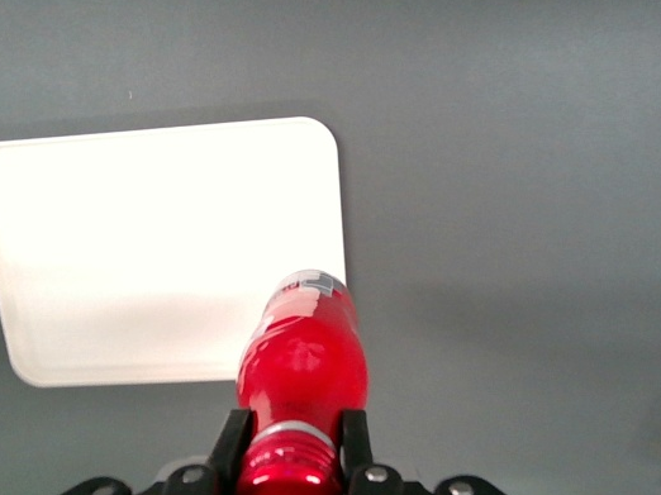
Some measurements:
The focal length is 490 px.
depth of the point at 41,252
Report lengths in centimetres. 51.1 cm or so.
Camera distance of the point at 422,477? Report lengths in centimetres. Maybe 54.7 cm.
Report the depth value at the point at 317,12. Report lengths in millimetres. It's about 467 mm away.
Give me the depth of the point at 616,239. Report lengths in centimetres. Somewhere near 49.6 cm.
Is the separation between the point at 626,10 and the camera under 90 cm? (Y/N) Y
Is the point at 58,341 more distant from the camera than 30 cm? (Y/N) Y
